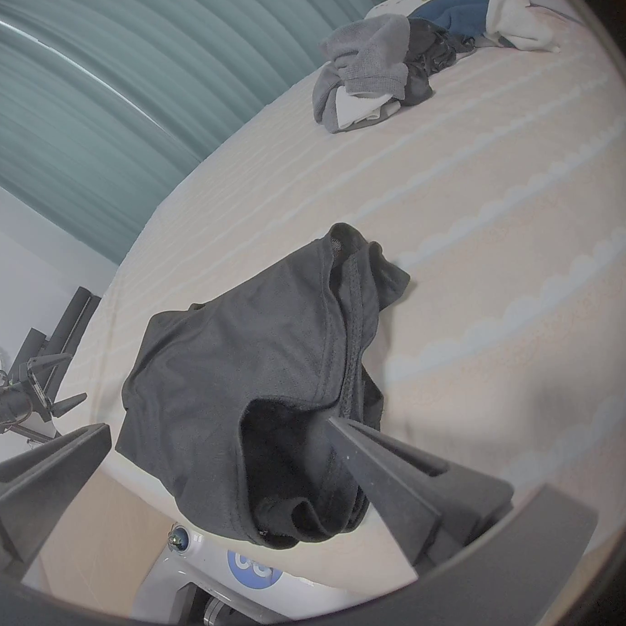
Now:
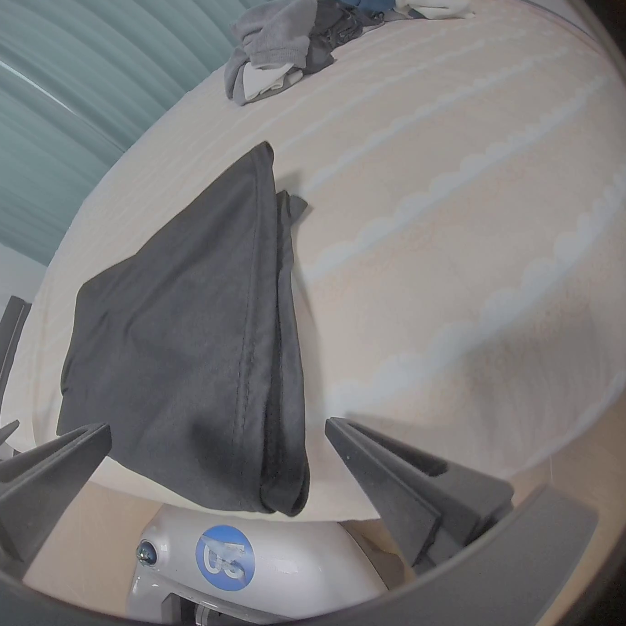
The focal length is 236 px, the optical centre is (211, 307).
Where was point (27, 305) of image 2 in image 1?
[94, 298]
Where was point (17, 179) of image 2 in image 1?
[96, 179]
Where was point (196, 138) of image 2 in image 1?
[282, 164]
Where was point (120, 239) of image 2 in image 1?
[198, 263]
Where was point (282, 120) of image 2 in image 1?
[382, 162]
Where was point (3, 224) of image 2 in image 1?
[79, 220]
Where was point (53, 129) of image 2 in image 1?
[132, 135]
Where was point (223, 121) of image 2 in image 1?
[312, 148]
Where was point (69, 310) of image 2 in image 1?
[139, 322]
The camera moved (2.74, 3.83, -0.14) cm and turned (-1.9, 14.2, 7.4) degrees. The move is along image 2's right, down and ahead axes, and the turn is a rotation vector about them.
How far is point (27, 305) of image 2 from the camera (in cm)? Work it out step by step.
Match in image 1: (94, 298)
Lens distortion: too large to triangulate
Depth ~ 205.0 cm
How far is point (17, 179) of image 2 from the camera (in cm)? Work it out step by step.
Match in image 1: (96, 179)
Lens distortion: too large to triangulate
Depth ~ 143.0 cm
